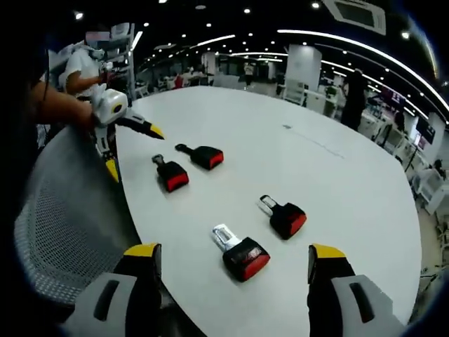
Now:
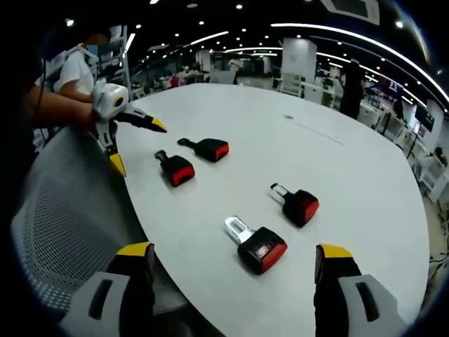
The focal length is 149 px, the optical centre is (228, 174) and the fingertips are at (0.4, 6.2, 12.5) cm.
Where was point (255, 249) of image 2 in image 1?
[239, 257]
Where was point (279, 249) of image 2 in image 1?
[262, 260]
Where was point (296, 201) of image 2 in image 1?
[284, 214]
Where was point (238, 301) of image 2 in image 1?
[220, 306]
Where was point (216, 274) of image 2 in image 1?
[201, 279]
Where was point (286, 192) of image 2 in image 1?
[275, 204]
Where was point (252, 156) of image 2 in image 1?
[246, 166]
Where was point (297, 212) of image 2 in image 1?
[284, 224]
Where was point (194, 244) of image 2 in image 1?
[183, 249]
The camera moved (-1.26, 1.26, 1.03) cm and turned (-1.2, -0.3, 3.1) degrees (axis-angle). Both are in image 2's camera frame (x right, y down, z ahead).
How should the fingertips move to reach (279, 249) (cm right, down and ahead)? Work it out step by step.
Same point in image 1: (262, 260)
Lens distortion: too large to triangulate
Depth ≈ 16.3 cm
Right of the camera ≈ 6.4 cm
Down from the camera ≈ 9.4 cm
Offset = (right, down, depth) - fingertips = (6.4, 9.4, 16.3) - (0.4, 6.2, 12.5) = (6.0, 3.2, 3.8) cm
Between the fingers? no
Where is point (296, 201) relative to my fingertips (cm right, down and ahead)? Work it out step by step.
Same point in image 1: (284, 214)
Lens distortion: too large to triangulate
Depth ≈ 21.4 cm
Right of the camera ≈ 10.6 cm
Down from the camera ≈ 4.3 cm
Offset = (right, down, depth) - fingertips = (10.6, 4.3, 21.4) - (0.4, 6.2, 12.5) = (10.2, -1.9, 8.9) cm
Between the fingers? no
